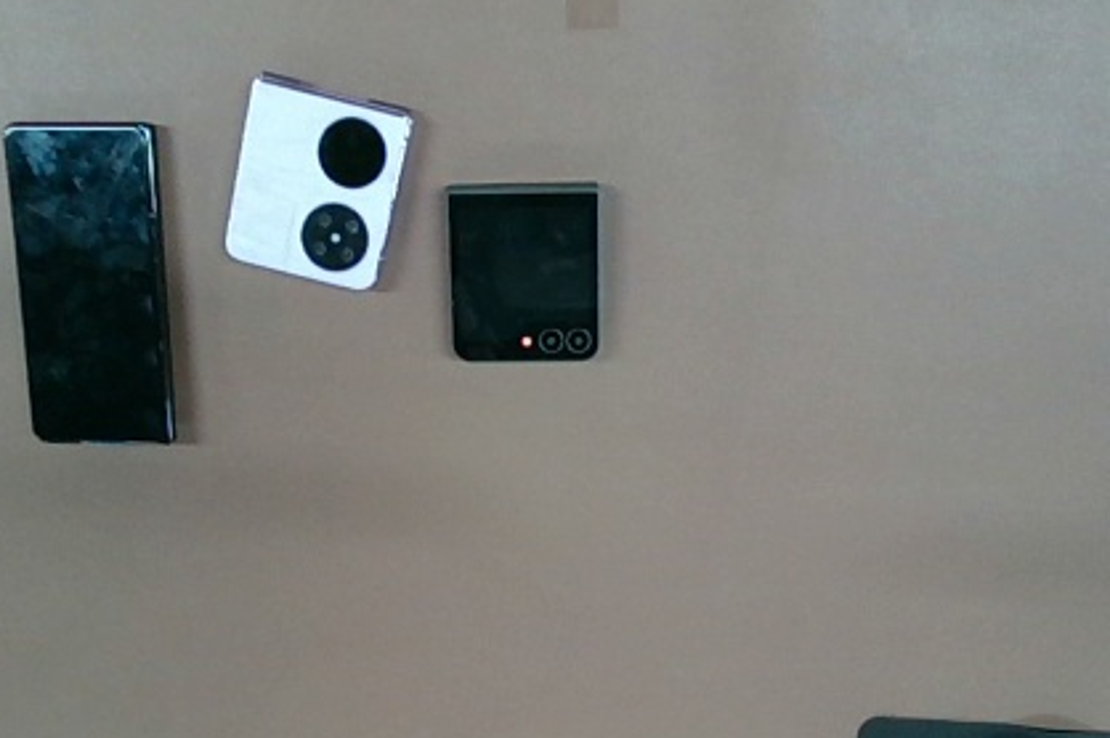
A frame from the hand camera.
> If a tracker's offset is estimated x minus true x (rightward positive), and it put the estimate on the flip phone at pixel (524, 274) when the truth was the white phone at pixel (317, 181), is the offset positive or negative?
Positive
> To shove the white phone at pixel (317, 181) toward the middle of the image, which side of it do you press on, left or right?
Left
